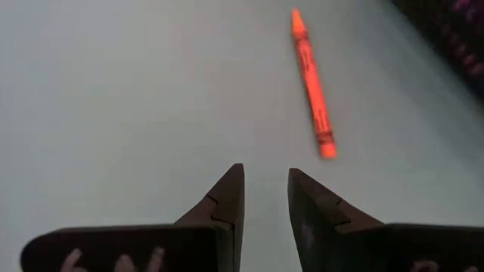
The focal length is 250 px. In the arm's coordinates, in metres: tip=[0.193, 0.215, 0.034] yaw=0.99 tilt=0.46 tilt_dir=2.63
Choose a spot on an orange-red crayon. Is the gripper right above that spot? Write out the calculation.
Orange-red crayon: at (323, 129)
Spot straight below the gripper: (265, 174)
Offset right in the image ≈ 0.035 m
Offset up in the image ≈ 0.028 m
Image right, in the arm's axes = (cos(yaw), sin(yaw)) = (cos(0.99), sin(0.99)) = (0.549, 0.836)
Image up, in the arm's axes = (-sin(yaw), cos(yaw)) = (-0.836, 0.549)
Move = offset right * image right + offset up * image up = 0.035 * (0.549, 0.836) + 0.028 * (-0.836, 0.549) = (-0.004, 0.045) m
Goal = tip + move = (0.193, 0.215) + (-0.004, 0.045) = (0.189, 0.260) m
Distance to move = sqrt((-0.004)^2 + 0.045^2) = 0.045 m
Lined up (within 0.02 m)? 0.045 >= 0.02, so no
